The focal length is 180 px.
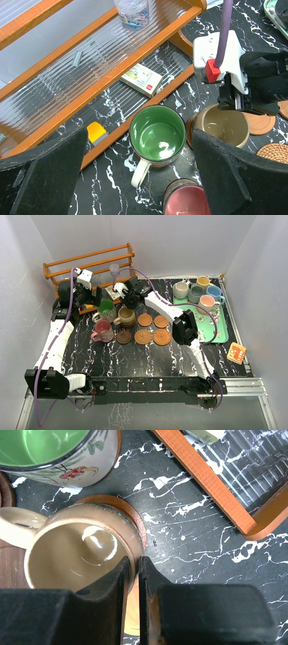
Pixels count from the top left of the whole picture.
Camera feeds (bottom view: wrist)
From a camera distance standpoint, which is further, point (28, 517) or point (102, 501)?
point (102, 501)

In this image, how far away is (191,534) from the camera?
0.24 m

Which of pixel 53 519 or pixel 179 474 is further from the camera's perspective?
pixel 179 474

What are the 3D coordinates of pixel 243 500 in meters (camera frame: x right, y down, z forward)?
(0.136, -0.053, 0.240)

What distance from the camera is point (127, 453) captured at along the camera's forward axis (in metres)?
0.21

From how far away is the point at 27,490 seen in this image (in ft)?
0.69

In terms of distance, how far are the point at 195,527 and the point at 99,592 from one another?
19.5 centimetres

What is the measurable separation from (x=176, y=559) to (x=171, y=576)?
2.7cm

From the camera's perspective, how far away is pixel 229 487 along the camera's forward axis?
0.23 meters

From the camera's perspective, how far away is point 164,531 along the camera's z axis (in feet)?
0.78

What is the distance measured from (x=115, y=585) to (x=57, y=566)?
10.7cm

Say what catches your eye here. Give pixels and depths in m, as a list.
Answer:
- tan cup (76, 551): 0.186 m
- brown coaster (130, 512): 0.216 m

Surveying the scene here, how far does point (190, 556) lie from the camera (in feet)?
0.82

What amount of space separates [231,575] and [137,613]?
0.15 meters

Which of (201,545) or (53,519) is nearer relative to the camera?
(53,519)

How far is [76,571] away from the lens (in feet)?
0.59

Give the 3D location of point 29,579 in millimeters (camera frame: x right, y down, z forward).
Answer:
(-89, 31, 135)

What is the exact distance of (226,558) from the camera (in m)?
0.26
